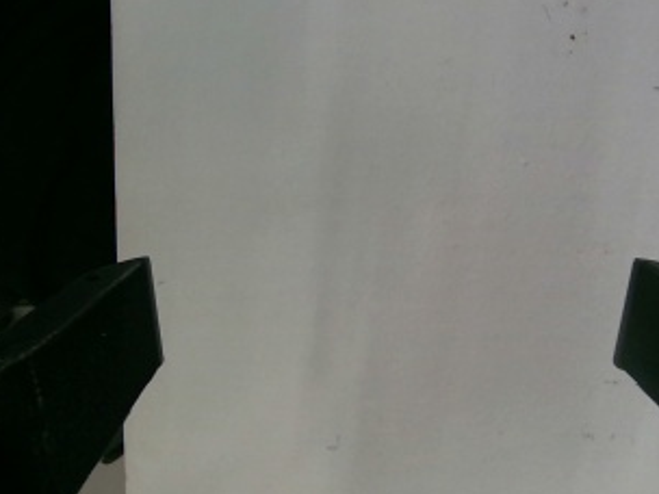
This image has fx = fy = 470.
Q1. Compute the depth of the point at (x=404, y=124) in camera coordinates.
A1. The point at (x=404, y=124) sits about 19.3 centimeters away.

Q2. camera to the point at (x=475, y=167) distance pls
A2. I'd estimate 19.4 centimeters.

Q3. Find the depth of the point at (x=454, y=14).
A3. Close to 18.5 centimeters.

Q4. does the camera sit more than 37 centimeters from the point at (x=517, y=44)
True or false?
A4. false

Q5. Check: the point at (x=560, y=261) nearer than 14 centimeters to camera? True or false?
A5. false

